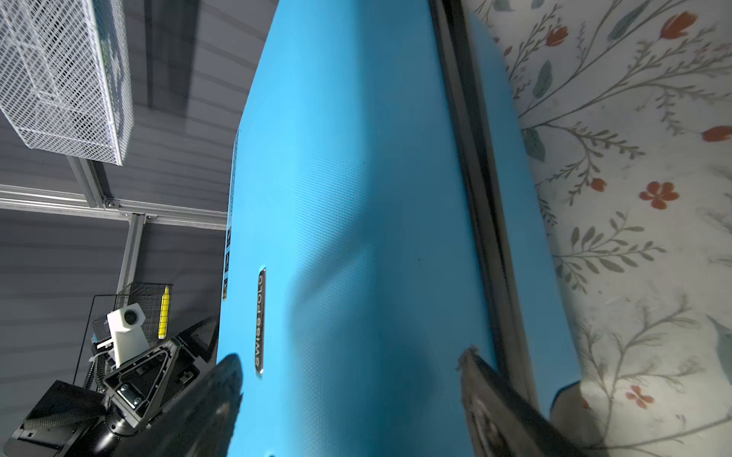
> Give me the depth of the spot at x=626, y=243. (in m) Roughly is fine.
Depth: 0.18 meters.
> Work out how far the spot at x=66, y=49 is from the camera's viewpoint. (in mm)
270 millimeters.
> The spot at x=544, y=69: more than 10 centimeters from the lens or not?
Yep
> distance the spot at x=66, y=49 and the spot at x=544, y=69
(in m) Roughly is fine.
Best guess: 0.48 meters.
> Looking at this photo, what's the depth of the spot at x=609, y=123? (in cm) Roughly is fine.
The camera is 19 centimeters from the spot at x=609, y=123.
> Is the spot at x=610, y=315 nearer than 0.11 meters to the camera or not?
Nope
